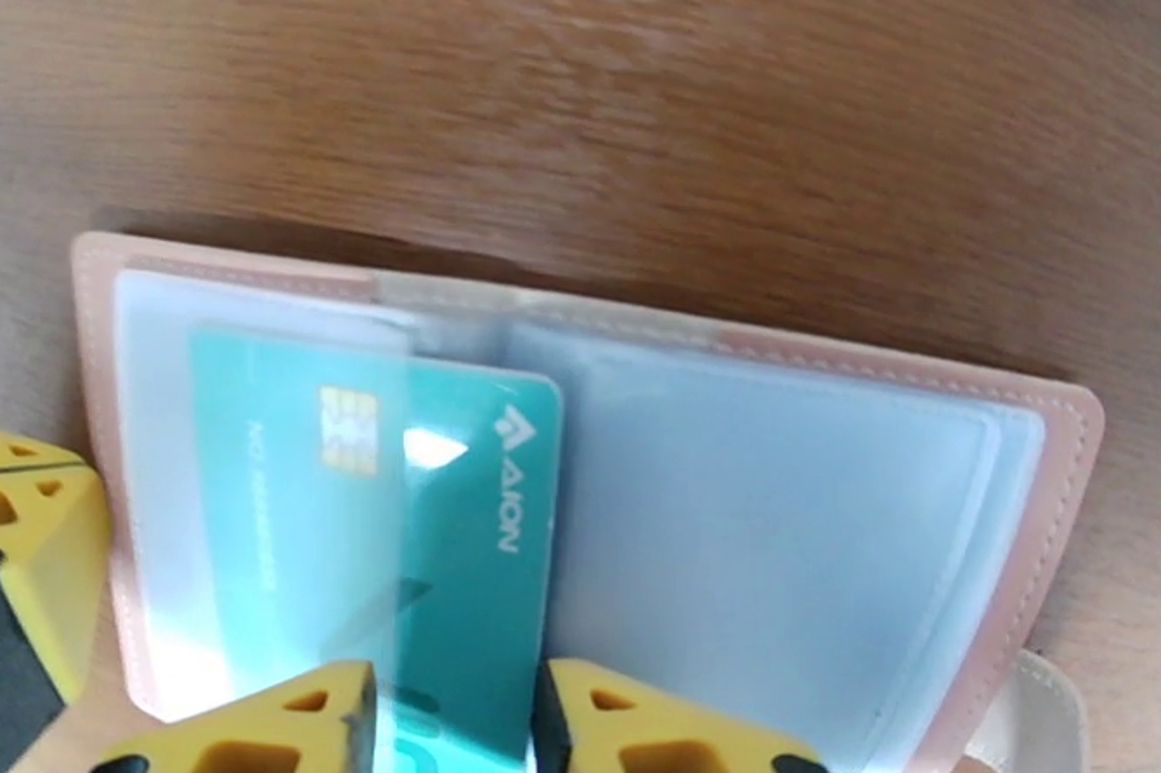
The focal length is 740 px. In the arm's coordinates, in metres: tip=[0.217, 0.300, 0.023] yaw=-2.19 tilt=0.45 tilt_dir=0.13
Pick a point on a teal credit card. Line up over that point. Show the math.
Teal credit card: pixel (319, 513)
Where the gripper would land: (507, 654)
Gap right in the image ≈ -0.029 m
Gap up in the image ≈ 0.017 m
Image right, in the arm's axes = (cos(yaw), sin(yaw)) = (cos(-2.19), sin(-2.19)) = (-0.580, -0.814)
Image up, in the arm's axes = (-sin(yaw), cos(yaw)) = (0.814, -0.580)
Move = gap right × image right + gap up × image up = -0.029 × (-0.580, -0.814) + 0.017 × (0.814, -0.580) = (0.031, 0.014) m
New position = tip + move = (0.217, 0.300) + (0.031, 0.014) = (0.248, 0.314) m
Distance to move = √(0.031² + 0.014²) = 0.034 m
Lined up to begin with (within 0.02 m)? 0.034 ≥ 0.02, so no
